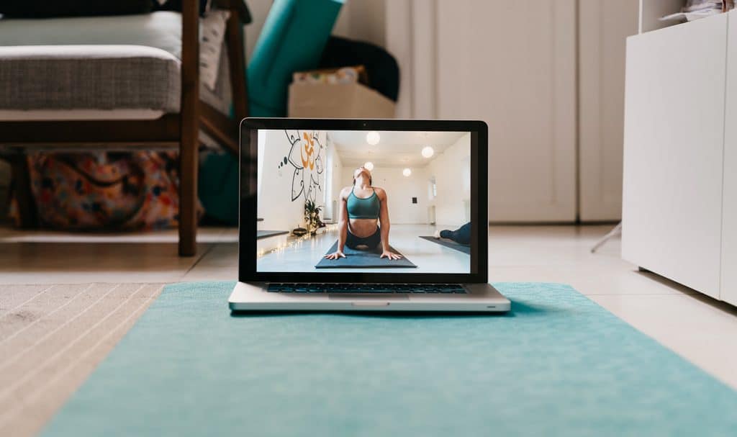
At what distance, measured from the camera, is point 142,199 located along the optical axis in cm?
215

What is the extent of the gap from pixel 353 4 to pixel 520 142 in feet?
3.06

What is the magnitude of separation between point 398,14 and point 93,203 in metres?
1.40

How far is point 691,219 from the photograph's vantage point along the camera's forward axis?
2.88ft

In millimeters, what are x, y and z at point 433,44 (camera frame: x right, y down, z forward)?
(268, -713, 2359)

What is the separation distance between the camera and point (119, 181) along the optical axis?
7.00ft

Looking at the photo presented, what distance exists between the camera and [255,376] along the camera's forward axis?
1.60 feet

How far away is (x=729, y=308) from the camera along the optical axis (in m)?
0.82

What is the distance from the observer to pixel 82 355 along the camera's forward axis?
0.56 m

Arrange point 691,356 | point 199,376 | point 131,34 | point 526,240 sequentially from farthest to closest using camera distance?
point 526,240
point 131,34
point 691,356
point 199,376

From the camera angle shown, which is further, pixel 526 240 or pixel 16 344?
pixel 526 240

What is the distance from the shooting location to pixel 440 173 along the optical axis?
0.78 m

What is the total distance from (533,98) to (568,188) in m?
0.41

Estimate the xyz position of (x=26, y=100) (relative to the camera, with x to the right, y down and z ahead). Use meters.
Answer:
(-0.73, -0.25, 1.23)

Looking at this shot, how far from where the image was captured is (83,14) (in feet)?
5.01

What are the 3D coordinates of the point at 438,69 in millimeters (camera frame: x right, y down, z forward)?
(289, -613, 2359)

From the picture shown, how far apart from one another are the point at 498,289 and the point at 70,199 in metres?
1.81

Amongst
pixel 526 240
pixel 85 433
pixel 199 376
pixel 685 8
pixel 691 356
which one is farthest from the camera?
pixel 526 240

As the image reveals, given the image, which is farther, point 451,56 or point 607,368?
point 451,56

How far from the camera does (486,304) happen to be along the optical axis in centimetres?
71

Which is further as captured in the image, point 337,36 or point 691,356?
point 337,36

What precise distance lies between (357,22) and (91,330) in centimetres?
209

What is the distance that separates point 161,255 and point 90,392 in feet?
3.09
